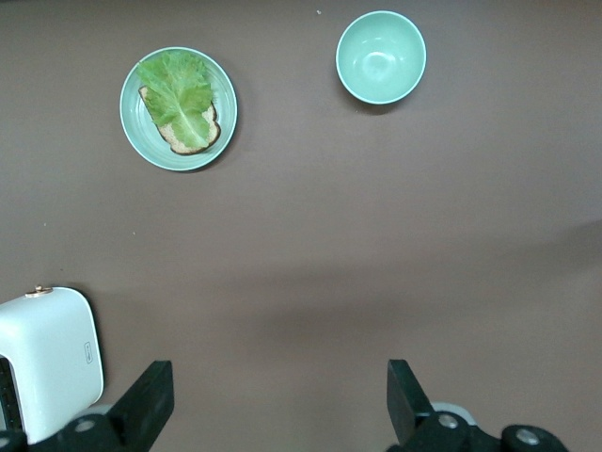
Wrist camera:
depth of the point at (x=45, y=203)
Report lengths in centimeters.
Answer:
66.0 cm
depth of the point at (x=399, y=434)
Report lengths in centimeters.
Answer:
12.9 cm
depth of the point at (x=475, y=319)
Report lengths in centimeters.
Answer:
64.2 cm
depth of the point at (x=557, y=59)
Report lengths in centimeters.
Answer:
57.9 cm
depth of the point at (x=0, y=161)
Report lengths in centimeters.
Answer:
65.4 cm
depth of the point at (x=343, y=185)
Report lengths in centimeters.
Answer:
62.5 cm
